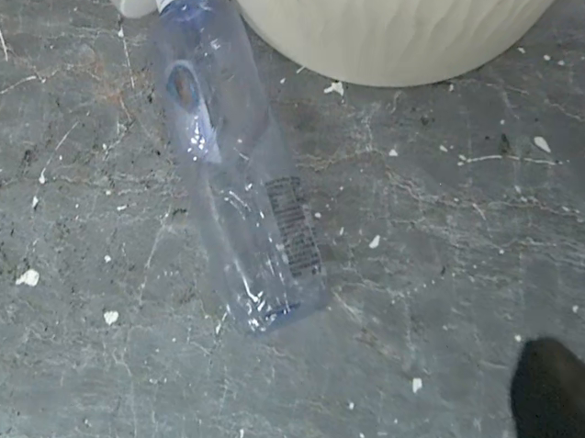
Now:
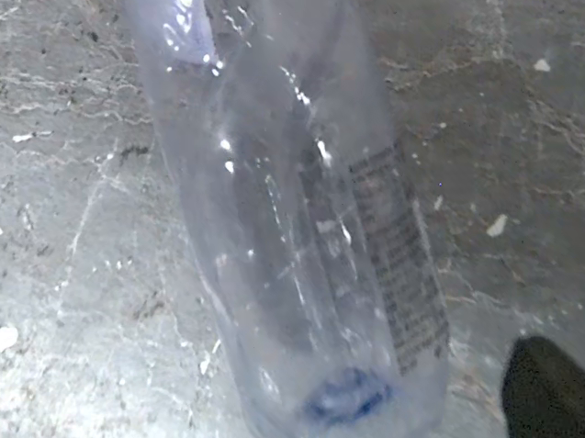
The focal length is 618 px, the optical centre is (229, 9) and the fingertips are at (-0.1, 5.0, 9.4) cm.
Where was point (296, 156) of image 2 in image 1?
[243, 185]
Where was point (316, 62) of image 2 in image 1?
[253, 141]
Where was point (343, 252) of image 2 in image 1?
[262, 223]
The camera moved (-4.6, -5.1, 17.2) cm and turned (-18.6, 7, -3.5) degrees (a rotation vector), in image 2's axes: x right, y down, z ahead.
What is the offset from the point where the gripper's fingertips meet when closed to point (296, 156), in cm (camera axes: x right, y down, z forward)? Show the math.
Same point in image 1: (243, 185)
Lens distortion: small, but non-square pixels can throw off triangulation
Depth by eye ≈ 12.9 cm
Right of the camera ≈ 1.4 cm
Down from the camera ≈ 2.9 cm
From the fingertips = (right, down, depth) - fingertips = (1.4, 2.9, 12.9) - (-0.1, 5.0, 9.4) = (1.5, -2.1, 3.5) cm
Would closing now pinch that exact spot? no
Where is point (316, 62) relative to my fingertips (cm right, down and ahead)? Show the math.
Same point in image 1: (253, 141)
Lens distortion: small
Corrected for the turn = (253, 141) rotated by (18.6, -7, 3.5) degrees = (175, -63)
Parallax in x = 175 - 316 = -141 px
Pixels from centre = 175 - 229 = -54 px
Depth = (focal length * move right - pixels from centre * move ahead) / parallax = (618 * (-4.6) - (-54) * 17.2) / (-141) = (-2842.8 - (-928.8)) / (-141) = -1914 / (-141) = 13.6 cm
Right of the camera = (x - centre x) * depth / focal length = (316 - 229) * 13.6 / 618 = 1.9 cm
Down from the camera = (y - centre y) * depth / focal length = (62 - 9) * 13.6 / 618 = 1.2 cm
From the fingertips = (right, down, depth) - fingertips = (1.9, 1.2, 13.6) - (-0.1, 5.0, 9.4) = (2.0, -3.8, 4.2) cm
Would closing now pinch that exact spot? no
